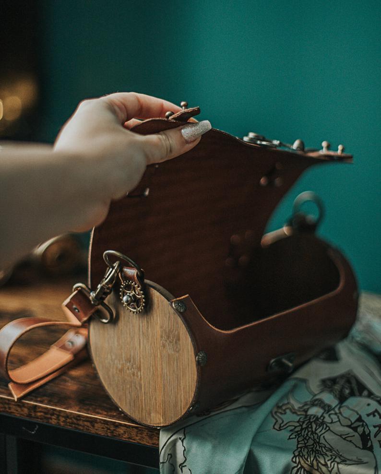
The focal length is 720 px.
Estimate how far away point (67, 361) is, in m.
0.680
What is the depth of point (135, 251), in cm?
62.6
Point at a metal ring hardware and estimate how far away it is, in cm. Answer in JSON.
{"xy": [125, 259], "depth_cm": 54.6}
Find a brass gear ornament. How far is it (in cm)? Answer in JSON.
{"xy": [132, 296], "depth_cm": 55.2}
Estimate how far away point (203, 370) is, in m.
0.541
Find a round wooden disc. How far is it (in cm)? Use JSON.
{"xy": [145, 360], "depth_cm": 56.4}
